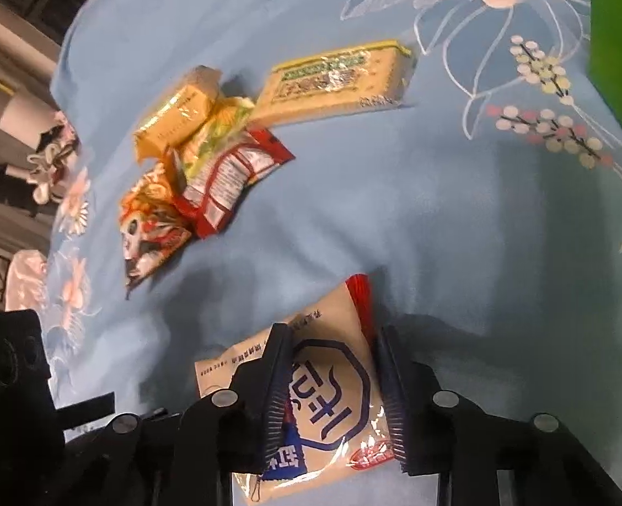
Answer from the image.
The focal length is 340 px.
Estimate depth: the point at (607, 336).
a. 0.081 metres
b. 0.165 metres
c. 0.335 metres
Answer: a
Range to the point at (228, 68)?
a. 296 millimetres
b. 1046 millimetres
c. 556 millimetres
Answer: a
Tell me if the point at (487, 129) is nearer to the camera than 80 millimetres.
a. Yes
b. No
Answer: b
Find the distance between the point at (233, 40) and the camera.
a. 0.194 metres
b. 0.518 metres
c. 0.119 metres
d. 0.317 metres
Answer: d
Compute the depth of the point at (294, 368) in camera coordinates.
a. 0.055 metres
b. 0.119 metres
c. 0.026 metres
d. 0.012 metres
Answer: b
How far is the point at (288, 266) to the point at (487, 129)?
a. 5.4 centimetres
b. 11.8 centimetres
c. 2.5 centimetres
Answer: b
